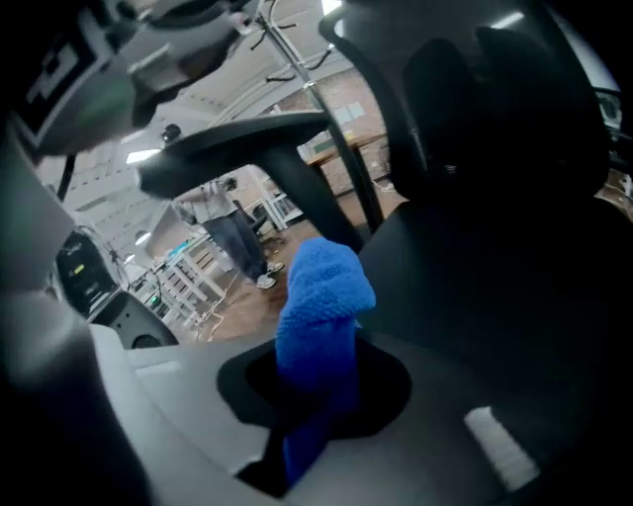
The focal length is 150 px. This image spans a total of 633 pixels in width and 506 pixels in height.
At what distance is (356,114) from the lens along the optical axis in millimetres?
2129

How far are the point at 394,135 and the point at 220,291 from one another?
211.1 centimetres

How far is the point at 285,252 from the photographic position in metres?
1.875

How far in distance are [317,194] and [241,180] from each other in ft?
11.362

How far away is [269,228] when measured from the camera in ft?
8.903

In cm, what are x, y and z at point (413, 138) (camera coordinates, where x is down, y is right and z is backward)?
(-20.6, 17.5, -20.7)

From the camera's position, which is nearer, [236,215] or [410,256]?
[410,256]

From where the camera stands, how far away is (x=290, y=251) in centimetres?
183.4

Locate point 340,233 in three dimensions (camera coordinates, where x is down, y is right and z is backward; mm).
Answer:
(-28, 36, -234)

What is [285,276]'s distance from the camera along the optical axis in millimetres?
1402

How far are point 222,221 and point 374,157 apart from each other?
263.0 cm

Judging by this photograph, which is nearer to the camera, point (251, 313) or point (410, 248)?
point (410, 248)

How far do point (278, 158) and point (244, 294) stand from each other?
1.603 m

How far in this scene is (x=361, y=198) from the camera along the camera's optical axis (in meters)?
0.564

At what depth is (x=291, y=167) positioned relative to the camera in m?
0.176

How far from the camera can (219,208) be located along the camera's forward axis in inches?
42.68

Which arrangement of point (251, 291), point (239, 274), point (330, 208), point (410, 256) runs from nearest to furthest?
point (410, 256), point (330, 208), point (251, 291), point (239, 274)
